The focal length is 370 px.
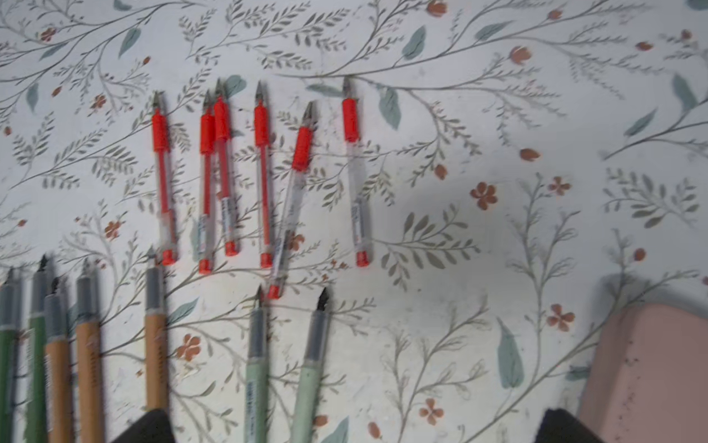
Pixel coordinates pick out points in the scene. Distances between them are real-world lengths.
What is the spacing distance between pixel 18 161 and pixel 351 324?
0.308 m

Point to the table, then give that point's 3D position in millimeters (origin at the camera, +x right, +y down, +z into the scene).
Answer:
(451, 330), at (57, 60, 219)

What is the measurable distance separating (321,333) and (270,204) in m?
0.091

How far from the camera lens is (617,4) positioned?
267 mm

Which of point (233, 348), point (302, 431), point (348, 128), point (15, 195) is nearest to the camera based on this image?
point (302, 431)

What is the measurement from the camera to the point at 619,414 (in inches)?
6.62

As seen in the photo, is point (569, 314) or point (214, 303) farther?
point (214, 303)

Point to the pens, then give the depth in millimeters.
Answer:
(87, 370), 240 millimeters

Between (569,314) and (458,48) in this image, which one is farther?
(458,48)

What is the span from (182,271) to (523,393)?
0.224 meters

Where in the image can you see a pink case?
(688, 410)

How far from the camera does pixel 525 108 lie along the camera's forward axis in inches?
9.99

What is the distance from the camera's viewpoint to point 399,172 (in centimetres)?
25.5

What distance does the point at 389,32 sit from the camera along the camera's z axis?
293 mm

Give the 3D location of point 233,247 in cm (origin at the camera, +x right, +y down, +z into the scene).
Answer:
(-8.0, 1.6, 25.2)

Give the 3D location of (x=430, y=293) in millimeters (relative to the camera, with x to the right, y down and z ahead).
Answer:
(46, 40, 227)

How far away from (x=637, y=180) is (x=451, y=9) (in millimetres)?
176

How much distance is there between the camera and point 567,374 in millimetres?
202

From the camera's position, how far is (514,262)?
0.735ft

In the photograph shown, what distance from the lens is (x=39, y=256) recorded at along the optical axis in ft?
0.928
